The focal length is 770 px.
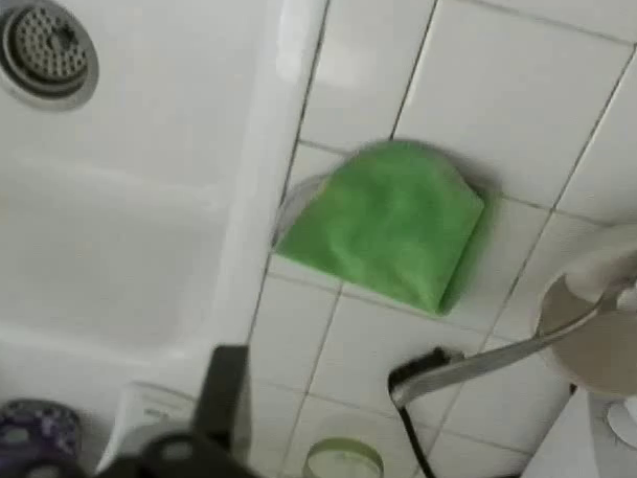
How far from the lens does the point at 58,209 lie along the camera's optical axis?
0.745 metres

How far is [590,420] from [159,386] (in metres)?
0.336

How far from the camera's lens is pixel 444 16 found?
42.8 cm

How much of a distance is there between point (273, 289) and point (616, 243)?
0.233 meters

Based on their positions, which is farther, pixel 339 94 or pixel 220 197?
pixel 220 197

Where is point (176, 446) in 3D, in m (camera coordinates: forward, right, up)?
(0.113, -0.021, -0.031)

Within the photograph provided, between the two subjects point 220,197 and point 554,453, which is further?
point 220,197

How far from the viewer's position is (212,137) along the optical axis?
70.5cm

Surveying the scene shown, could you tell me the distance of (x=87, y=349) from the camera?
628mm

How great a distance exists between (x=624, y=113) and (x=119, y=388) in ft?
1.432

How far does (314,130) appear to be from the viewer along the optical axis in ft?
1.563

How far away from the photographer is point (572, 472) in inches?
19.72

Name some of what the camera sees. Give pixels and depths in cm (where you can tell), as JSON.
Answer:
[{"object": "folded green cloth", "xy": [389, 226], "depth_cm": 48.9}, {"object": "white sink", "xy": [142, 262], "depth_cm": 70.7}, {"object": "metal spoon", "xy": [497, 358], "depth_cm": 46.4}, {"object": "clear cup", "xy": [344, 472]}]

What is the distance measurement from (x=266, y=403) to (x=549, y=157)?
0.987ft

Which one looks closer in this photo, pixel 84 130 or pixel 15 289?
pixel 15 289

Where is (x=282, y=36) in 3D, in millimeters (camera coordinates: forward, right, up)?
(446, -21, 116)

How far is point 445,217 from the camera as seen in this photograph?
0.468 m

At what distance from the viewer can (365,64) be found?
1.474 ft
